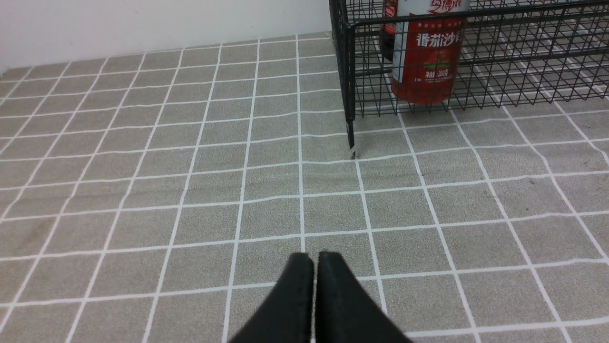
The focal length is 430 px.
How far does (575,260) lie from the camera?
0.285 m

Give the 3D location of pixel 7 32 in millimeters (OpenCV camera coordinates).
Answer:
(-391, -189, 562)

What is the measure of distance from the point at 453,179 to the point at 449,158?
0.027 metres

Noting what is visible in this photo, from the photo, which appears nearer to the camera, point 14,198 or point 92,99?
point 14,198

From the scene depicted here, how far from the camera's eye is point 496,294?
27.0 cm

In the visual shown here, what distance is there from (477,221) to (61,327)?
0.955 feet

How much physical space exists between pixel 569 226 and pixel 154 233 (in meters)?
0.304

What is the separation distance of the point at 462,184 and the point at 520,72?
207mm

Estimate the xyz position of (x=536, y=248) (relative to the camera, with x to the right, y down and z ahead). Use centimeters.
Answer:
(15.7, 4.9, 29.5)

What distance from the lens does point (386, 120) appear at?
0.423 m

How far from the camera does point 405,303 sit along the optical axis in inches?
10.58

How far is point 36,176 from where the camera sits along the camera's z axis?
394mm

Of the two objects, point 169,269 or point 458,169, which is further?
point 458,169

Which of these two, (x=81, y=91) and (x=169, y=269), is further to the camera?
(x=81, y=91)

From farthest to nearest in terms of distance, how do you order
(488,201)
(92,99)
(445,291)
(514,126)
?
(92,99)
(514,126)
(488,201)
(445,291)

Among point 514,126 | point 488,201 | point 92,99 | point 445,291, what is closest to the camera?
point 445,291

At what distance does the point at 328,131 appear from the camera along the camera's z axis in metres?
0.415

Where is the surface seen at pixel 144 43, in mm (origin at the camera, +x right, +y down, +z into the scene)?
(-217, -180, 581)

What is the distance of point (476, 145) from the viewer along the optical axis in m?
0.384

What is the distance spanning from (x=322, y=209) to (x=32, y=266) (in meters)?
0.217

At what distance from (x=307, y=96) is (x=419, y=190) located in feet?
0.600

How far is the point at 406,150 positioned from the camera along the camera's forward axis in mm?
386

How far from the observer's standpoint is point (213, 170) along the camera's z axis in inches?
14.99
